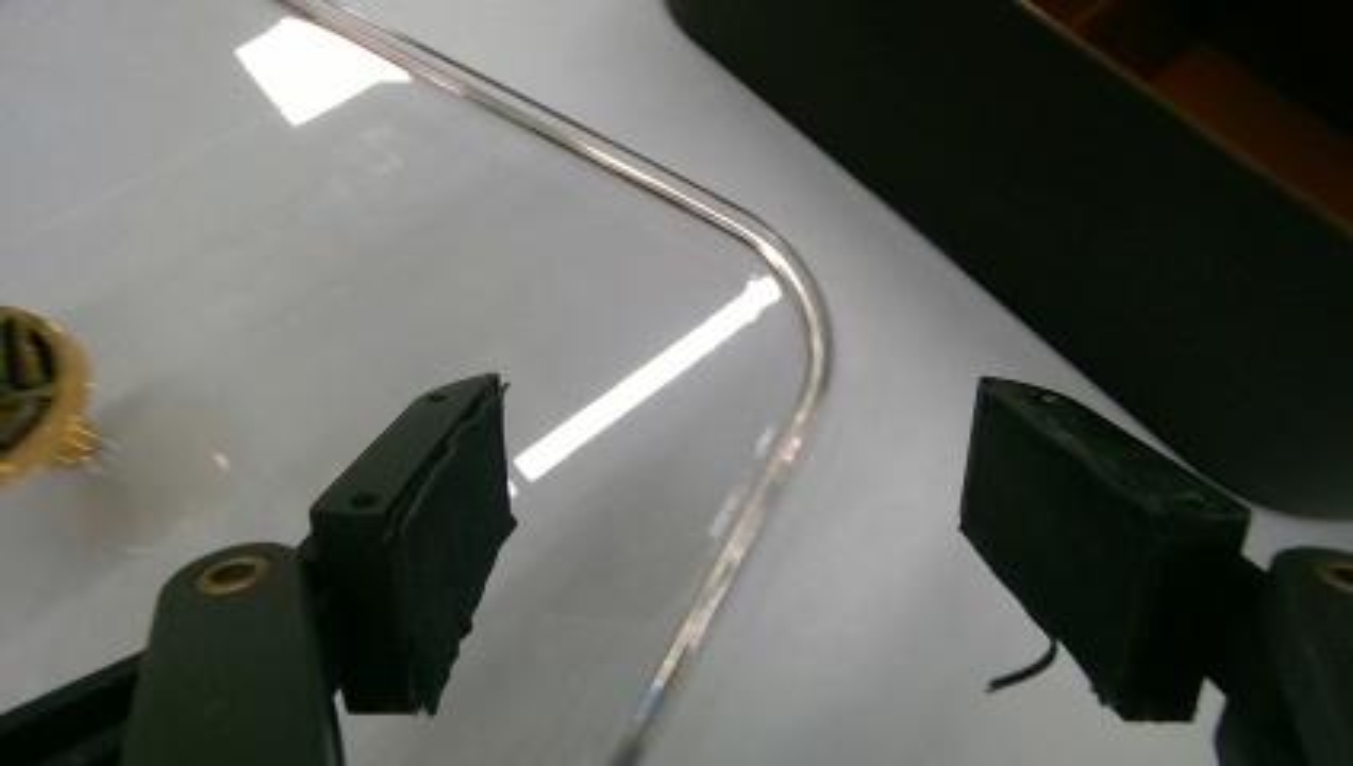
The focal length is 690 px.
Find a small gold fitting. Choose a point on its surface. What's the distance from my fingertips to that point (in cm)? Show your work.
Where the fingertips would meet: pixel (739, 422), depth ≈ 11.2 cm
Small gold fitting: pixel (36, 390), depth ≈ 11.0 cm
Forward = object depth − fingertip depth = 11.0 − 11.2 = -0.2 cm
Right of the fingertips ≈ -11.3 cm
Down from the fingertips ≈ -0.5 cm
Total distance = √(forward² + right² + down²) = √((-0.2)² + (-11.3)² + (-0.5)²) = 11.3 cm
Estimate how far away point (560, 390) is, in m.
0.160
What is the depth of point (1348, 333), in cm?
12.0
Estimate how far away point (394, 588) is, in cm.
6.4
